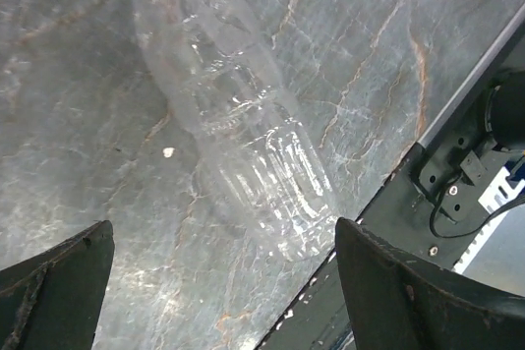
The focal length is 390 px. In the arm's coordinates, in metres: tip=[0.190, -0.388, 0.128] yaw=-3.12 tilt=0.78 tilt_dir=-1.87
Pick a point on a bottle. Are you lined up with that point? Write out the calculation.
Bottle: at (208, 58)
Where the gripper would land if it went straight down: (175, 189)
Offset right in the picture ~ 0.009 m
Offset up in the picture ~ 0.076 m
Picture right, in the arm's axes = (cos(yaw), sin(yaw)) = (cos(-3.12), sin(-3.12)) = (-1.000, -0.022)
Picture up, in the arm's axes = (-sin(yaw), cos(yaw)) = (0.022, -1.000)
Move = offset right * picture right + offset up * picture up = 0.009 * (-1.000, -0.022) + 0.076 * (0.022, -1.000) = (-0.007, -0.076) m
New position = tip + move = (0.190, -0.388) + (-0.007, -0.076) = (0.183, -0.464) m
Length of the move = sqrt((-0.007)**2 + (-0.076)**2) = 0.076 m
Lined up (within 0.02 m)? 0.076 >= 0.02, so no
